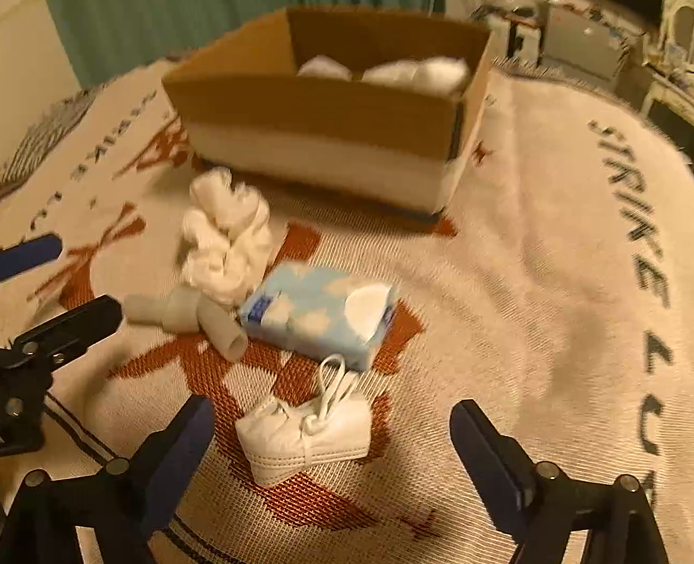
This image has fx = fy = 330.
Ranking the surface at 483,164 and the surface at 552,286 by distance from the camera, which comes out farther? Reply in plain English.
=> Comparing the surface at 552,286 and the surface at 483,164, the more distant object is the surface at 483,164.
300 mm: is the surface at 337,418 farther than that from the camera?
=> nope
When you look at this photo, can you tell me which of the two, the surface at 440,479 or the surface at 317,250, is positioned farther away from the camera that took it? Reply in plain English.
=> Seen from the camera, of the surface at 440,479 and the surface at 317,250 the further one is the surface at 317,250.
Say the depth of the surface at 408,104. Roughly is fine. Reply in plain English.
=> In camera coordinates, the surface at 408,104 has a depth of 146 mm.
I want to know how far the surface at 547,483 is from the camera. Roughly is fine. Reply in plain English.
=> In camera coordinates, the surface at 547,483 has a depth of 59 mm.
